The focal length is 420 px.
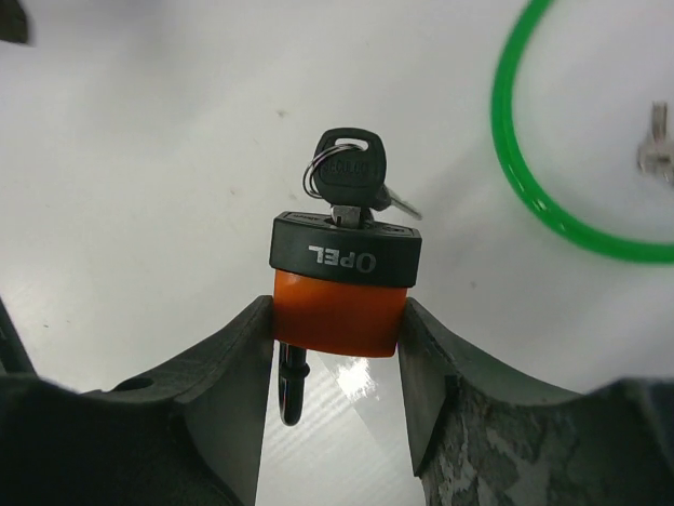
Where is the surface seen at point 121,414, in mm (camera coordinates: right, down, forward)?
(-23, 18, 46)

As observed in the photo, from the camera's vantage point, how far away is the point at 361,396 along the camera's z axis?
26.0cm

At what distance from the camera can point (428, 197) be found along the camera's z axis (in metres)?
0.266

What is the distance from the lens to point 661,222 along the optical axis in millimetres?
234

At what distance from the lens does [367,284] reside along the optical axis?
0.415 feet

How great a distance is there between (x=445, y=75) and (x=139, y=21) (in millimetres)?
248

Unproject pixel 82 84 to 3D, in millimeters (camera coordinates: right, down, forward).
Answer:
(-208, -137, 343)

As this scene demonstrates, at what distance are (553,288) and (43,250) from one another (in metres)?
0.369

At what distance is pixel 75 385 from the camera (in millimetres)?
306

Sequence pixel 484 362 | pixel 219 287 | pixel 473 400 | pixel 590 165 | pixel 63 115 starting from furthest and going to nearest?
pixel 63 115, pixel 219 287, pixel 590 165, pixel 484 362, pixel 473 400

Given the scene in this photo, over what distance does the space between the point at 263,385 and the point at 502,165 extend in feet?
0.658

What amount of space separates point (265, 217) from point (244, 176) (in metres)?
0.034

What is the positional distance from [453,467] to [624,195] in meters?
0.231

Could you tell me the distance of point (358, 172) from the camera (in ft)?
0.417

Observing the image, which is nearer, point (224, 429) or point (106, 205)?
point (224, 429)

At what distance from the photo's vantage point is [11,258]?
0.339m

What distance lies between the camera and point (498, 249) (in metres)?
0.253

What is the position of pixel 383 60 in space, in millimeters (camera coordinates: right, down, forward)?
(32, -130, 285)

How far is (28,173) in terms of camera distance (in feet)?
1.132

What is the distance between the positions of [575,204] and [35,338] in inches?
15.46

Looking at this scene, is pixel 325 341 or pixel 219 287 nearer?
pixel 325 341

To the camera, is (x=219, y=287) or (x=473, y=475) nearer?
(x=473, y=475)

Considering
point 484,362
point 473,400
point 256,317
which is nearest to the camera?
point 473,400
